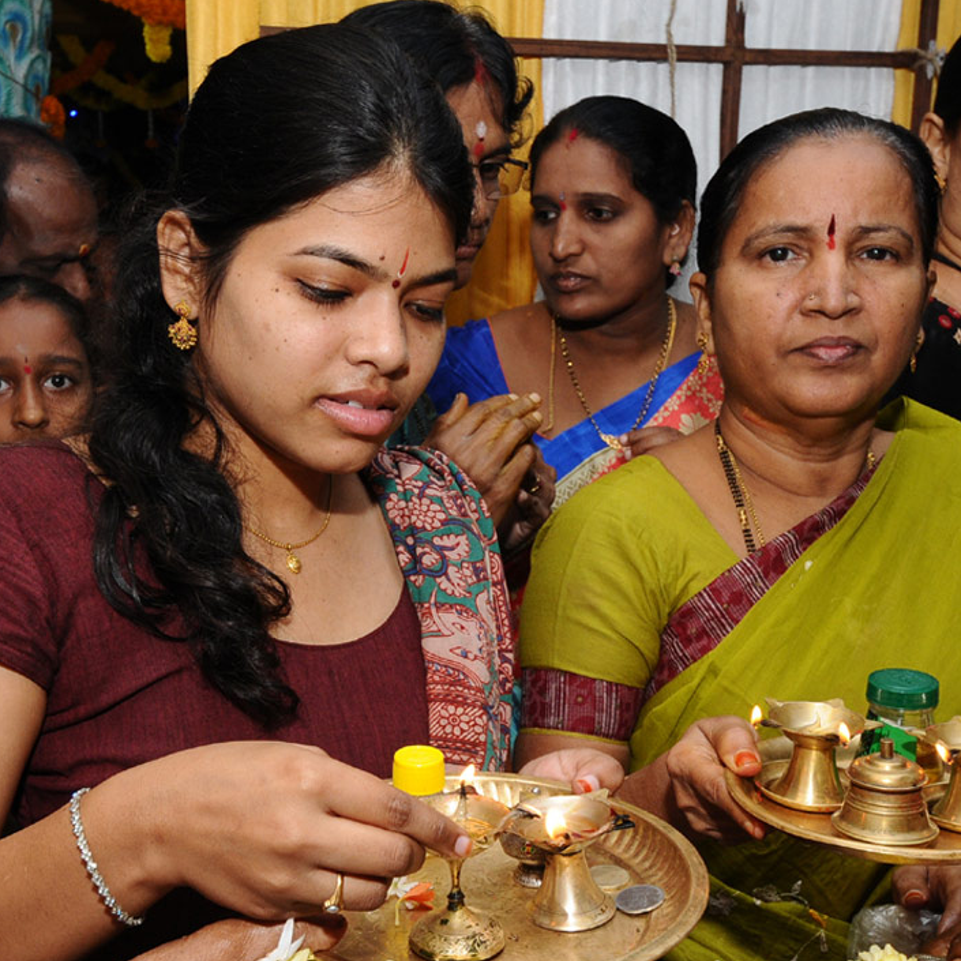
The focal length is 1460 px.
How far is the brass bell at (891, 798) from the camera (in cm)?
69.7
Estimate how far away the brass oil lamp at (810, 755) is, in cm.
73.5
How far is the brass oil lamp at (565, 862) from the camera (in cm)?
63.9
